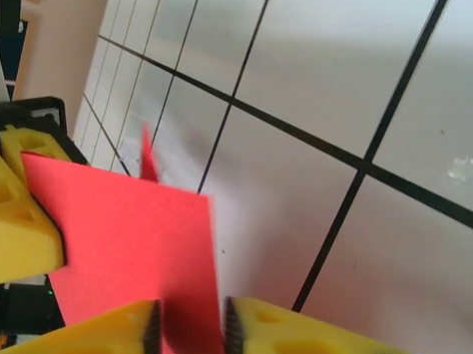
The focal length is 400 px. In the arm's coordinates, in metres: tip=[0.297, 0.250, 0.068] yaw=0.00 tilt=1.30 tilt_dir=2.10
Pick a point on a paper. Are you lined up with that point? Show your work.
Paper: at (138, 234)
Where the gripper would land if lowered vertically: (194, 319)
Error right in the image ≈ 0.001 m
Error up in the image ≈ 0.018 m
Image right, in the arm's axes = (cos(yaw), sin(yaw)) = (cos(0.00), sin(0.00)) = (1.000, 0.000)
Image up, in the arm's axes = (-sin(yaw), cos(yaw)) = (0.000, 1.000)
Move = error right · image right + error up · image up = 0.001 · (1.000, 0.000) + 0.018 · (0.000, 1.000) = (0.001, 0.018) m
Target = tip + move = (0.297, 0.250) + (0.001, 0.018) = (0.298, 0.268) m
Distance to move = √(0.001² + 0.018²) = 0.018 m
Lined up (within 0.02 m)? 0.018 < 0.02, so yes
